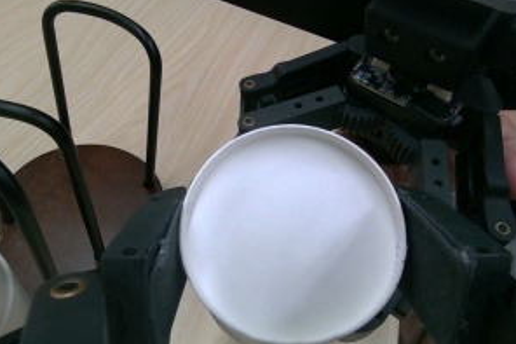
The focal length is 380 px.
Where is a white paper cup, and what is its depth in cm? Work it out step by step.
Position in the image: (295, 245)
Endpoints: (253, 131), (331, 339)
Apparent span = √((331 − 253)² + (339 − 131)²) = 222 px
Actual span ≈ 5.0 cm
Distance = focal length × actual span / apparent span = 380 × 5.0 / 222 = 8.6 cm
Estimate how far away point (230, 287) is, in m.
0.085
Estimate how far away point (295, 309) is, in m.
0.083
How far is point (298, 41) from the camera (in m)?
0.477
